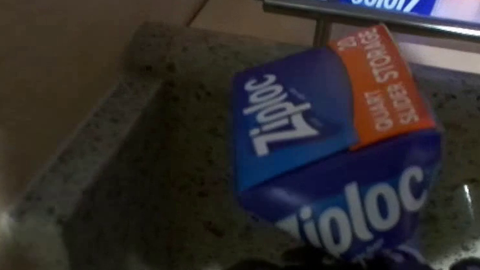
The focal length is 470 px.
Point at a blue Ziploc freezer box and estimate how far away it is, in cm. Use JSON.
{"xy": [336, 138], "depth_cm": 11.9}
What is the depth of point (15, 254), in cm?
16.1
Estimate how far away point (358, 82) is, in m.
0.130
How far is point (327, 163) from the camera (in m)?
0.117
